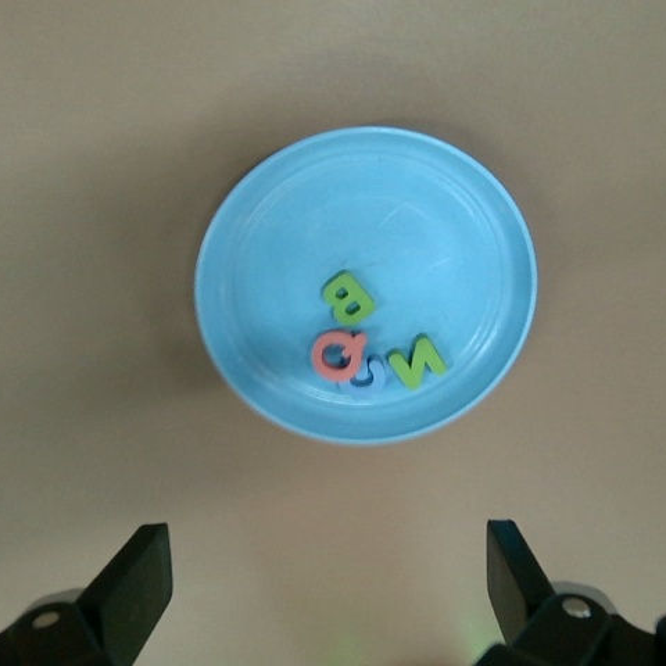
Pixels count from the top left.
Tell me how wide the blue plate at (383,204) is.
7.7 in
